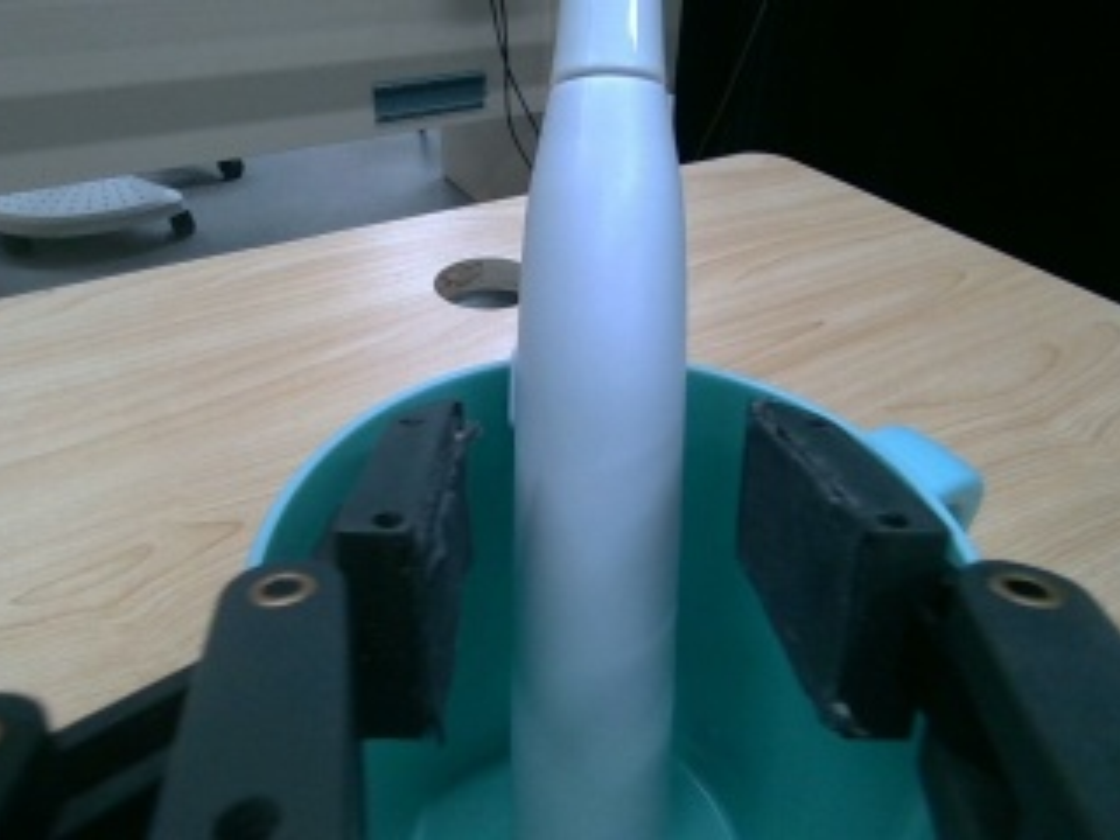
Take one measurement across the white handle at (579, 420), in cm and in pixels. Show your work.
Actual size ≈ 2.1 cm
Edge pixels: (512, 420), (684, 420)
Apparent size = 684 − 512 = 172 px
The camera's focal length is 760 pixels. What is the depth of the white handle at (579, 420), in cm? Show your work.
Depth = focal length × actual size ÷ apparent size = 760 × 2.1 ÷ 172 = 9.3 cm
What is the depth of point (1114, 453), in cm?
26.3
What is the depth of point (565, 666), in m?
0.09
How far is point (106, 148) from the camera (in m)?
1.15
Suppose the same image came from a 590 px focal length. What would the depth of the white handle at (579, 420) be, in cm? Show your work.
Depth = focal length × actual size ÷ apparent size = 590 × 2.1 ÷ 172 = 7.2 cm
